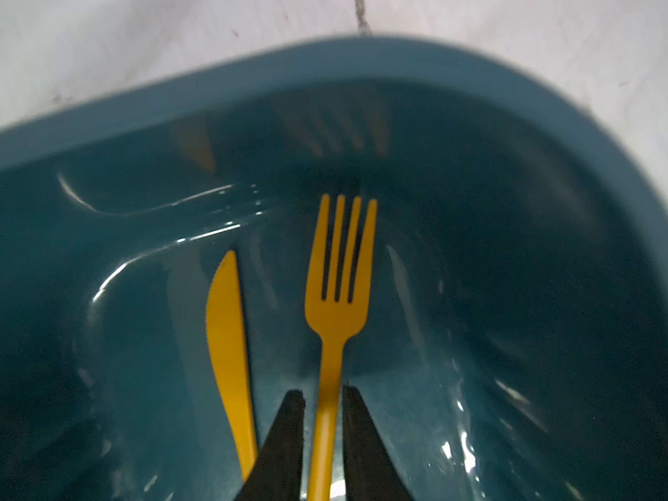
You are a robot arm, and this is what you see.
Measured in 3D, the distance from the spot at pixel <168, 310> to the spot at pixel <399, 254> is 8.8 cm.
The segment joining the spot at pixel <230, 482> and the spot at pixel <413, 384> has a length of 7.9 cm.
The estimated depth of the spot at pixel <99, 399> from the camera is 10.2 cm.
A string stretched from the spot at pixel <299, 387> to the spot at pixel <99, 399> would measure 7.5 cm.
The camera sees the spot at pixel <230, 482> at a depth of 10.9 cm.
